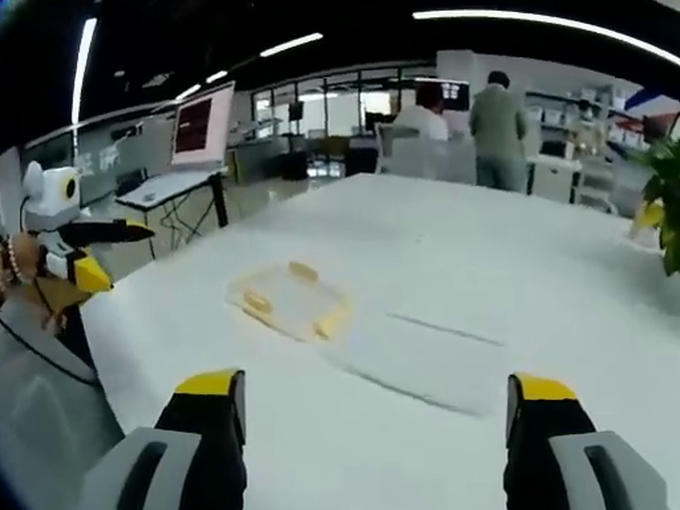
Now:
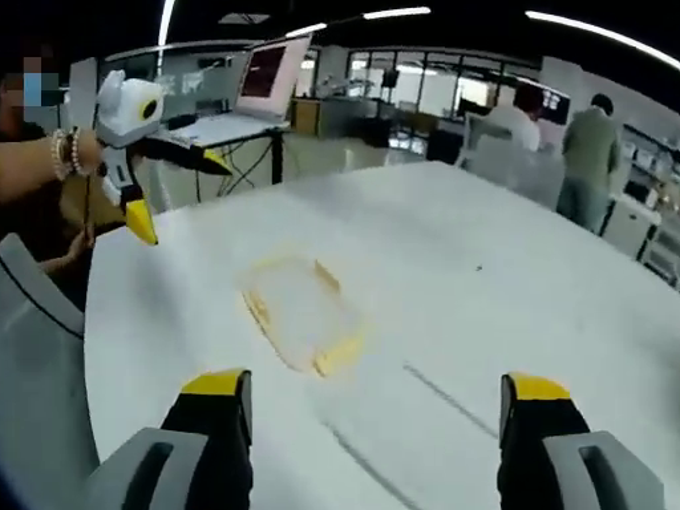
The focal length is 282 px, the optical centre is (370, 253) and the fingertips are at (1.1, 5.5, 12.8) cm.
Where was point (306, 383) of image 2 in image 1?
[314, 347]
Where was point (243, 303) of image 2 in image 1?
[237, 309]
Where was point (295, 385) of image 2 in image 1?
[306, 351]
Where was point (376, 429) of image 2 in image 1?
[386, 361]
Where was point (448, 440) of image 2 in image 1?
[447, 353]
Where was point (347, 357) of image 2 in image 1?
[341, 321]
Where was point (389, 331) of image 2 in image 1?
[367, 296]
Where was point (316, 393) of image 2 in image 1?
[327, 352]
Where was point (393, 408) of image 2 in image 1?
[393, 344]
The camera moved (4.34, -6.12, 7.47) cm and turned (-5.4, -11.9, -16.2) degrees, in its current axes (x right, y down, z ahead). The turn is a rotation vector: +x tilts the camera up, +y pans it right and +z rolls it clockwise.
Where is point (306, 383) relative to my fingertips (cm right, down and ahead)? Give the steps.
Match in image 1: (314, 347)
Lens distortion: too large to triangulate
Depth ≈ 25.4 cm
Right of the camera ≈ -6.4 cm
Down from the camera ≈ 13.0 cm
From the fingertips = (right, down, depth) - fingertips = (-6.4, 13.0, 25.4) - (1.1, 5.5, 12.8) = (-7.5, 7.5, 12.6) cm
Between the fingers? no
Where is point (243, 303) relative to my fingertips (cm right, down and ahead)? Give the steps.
Match in image 1: (237, 309)
Lens distortion: noticeable, but triangulation still works here
Corrected for the turn = (237, 309) rotated by (5.4, 11.9, 16.2) degrees = (298, 251)
Parallax in x = 298 - 243 = 55 px
Pixels from centre = 298 - 370 = -72 px
Depth = (focal length * move right - pixels from centre * move ahead) / parallax = (282 * 4.34 - (-72) * 7.47) / 55 = (1223.88 - (-537.84)) / 55 = 1761.72 / 55 = 32.0 cm
Right of the camera ≈ -15.7 cm
Down from the camera ≈ 6.3 cm
From the fingertips = (right, down, depth) - fingertips = (-15.7, 6.3, 32.0) - (1.1, 5.5, 12.8) = (-16.8, 0.8, 19.2) cm
Between the fingers? no
